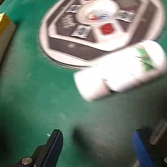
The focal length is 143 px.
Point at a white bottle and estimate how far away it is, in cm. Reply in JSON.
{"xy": [122, 70], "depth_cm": 11.7}
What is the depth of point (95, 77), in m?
0.12
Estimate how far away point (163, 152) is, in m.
0.08
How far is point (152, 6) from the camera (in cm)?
17.0
